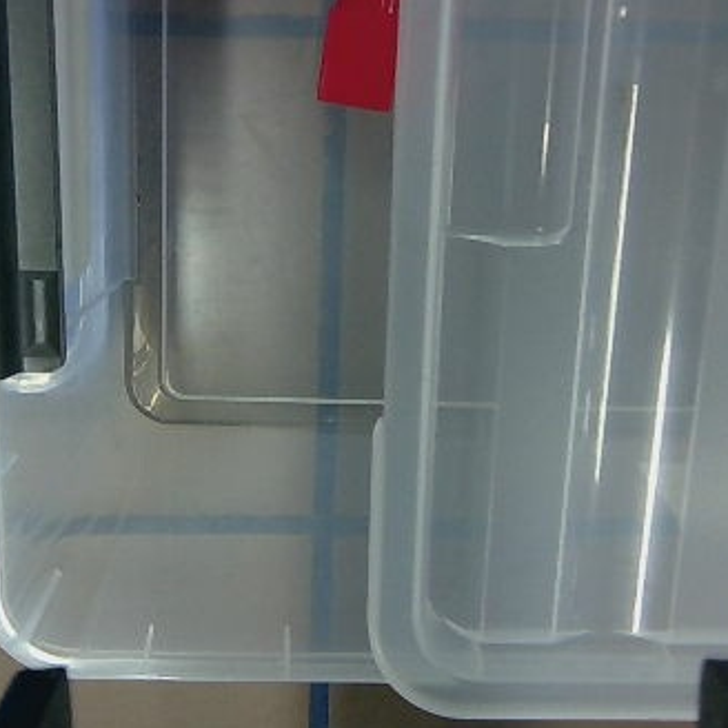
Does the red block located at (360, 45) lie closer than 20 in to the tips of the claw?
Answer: yes
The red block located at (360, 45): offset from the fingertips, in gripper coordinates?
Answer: 0.4 in to the right, 5.4 in up and 10.6 in forward
